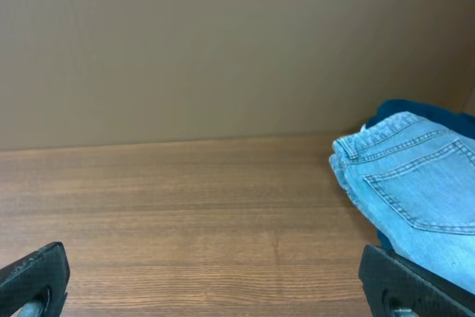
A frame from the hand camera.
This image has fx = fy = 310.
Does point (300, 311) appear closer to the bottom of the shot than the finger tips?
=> Yes.
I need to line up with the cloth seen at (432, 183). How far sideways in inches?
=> Right by 10.5 inches.
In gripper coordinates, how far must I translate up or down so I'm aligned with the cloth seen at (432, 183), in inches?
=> Down by 5.1 inches.
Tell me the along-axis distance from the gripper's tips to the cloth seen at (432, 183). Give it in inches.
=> Roughly 10.2 inches.
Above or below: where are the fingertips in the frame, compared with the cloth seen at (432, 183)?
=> Below.
